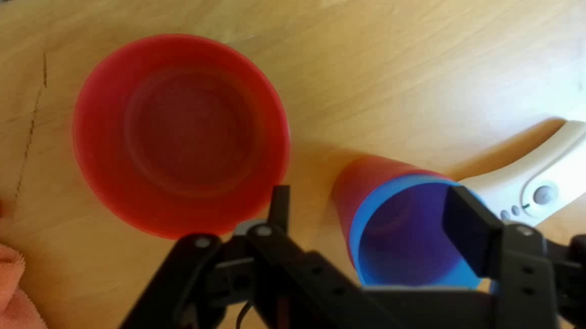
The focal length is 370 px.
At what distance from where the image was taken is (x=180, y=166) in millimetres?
263

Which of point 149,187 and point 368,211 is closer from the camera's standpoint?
point 368,211

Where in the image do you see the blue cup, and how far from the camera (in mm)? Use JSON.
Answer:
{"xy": [411, 235], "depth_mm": 260}

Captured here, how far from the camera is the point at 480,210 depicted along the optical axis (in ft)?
0.44

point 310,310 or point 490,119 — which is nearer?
point 310,310

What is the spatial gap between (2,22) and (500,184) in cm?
35.0

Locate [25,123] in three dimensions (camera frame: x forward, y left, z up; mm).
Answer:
(250, 179, 28)

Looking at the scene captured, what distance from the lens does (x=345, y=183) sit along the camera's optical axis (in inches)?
10.28

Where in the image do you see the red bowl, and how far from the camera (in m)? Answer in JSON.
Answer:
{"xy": [184, 129], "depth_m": 0.257}

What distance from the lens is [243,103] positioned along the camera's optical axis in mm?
256

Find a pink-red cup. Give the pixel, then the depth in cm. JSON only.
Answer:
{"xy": [353, 189], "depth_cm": 23.0}

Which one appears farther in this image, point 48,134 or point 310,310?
point 48,134

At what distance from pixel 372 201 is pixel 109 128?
0.17m

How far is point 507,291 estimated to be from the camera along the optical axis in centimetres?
8.4

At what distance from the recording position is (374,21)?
0.26 m

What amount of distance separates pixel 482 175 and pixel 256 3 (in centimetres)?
20.9

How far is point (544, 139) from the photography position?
295 millimetres

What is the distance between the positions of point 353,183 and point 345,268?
9.7 centimetres

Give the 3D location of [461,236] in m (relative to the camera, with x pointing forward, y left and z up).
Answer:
(0.147, -0.067, -0.029)

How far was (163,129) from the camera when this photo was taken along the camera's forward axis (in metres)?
0.26
